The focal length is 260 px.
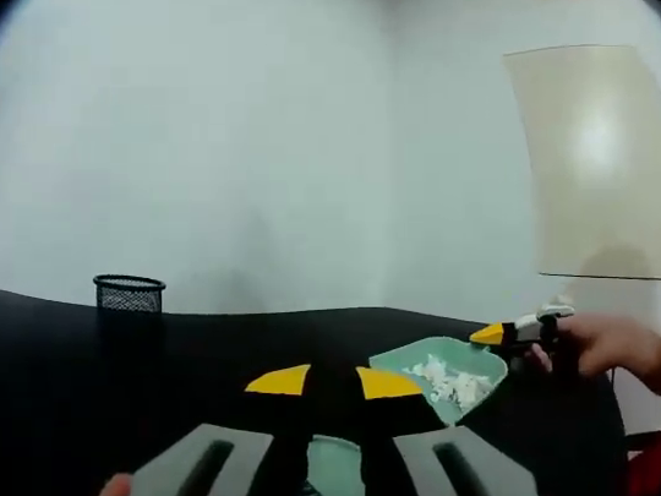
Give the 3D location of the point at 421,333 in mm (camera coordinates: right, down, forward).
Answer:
(197, 185, 514)

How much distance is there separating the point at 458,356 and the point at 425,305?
513mm

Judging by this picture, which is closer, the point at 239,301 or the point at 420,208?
the point at 239,301

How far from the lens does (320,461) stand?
0.130 meters

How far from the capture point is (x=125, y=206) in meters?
0.392

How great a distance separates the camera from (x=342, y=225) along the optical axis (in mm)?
769

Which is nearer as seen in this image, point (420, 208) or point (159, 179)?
point (159, 179)

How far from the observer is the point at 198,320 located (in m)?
0.450

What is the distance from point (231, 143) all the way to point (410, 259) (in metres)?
0.647

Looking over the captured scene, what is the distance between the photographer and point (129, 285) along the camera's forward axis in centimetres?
18.6

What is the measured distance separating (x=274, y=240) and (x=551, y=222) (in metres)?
0.727

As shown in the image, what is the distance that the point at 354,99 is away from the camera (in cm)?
79.1

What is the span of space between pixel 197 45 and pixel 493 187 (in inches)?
35.11

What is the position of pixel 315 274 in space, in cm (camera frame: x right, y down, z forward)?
(-4.2, 7.4, 71.0)

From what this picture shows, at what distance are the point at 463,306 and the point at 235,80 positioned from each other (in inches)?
34.82

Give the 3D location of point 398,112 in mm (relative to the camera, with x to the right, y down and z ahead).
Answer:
(267, -536, 897)

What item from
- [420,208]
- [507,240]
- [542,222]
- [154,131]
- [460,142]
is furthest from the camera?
[420,208]

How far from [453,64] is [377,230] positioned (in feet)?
2.308

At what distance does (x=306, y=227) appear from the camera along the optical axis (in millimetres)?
688

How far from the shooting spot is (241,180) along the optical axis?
0.563 metres

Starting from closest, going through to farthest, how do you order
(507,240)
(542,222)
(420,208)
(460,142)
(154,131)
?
(154,131), (542,222), (507,240), (460,142), (420,208)

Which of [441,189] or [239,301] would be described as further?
[441,189]

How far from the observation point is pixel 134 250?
40.9 centimetres
